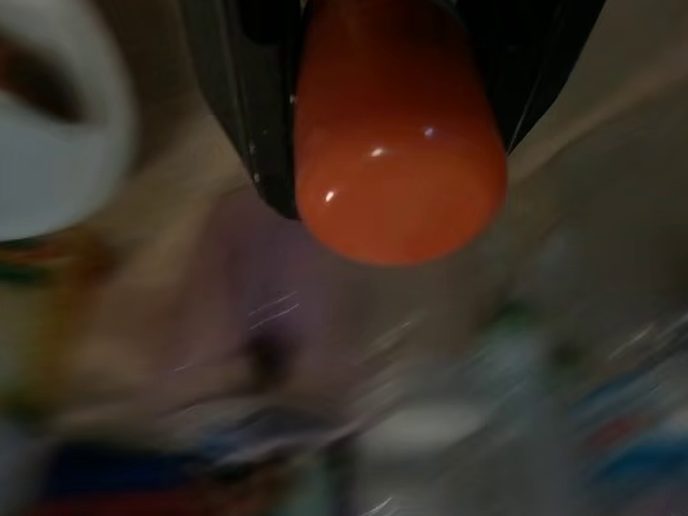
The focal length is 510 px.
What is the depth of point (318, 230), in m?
0.069
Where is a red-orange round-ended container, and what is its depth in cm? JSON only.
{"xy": [401, 157], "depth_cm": 6.1}
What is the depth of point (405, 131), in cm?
6.1
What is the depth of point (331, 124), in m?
0.064
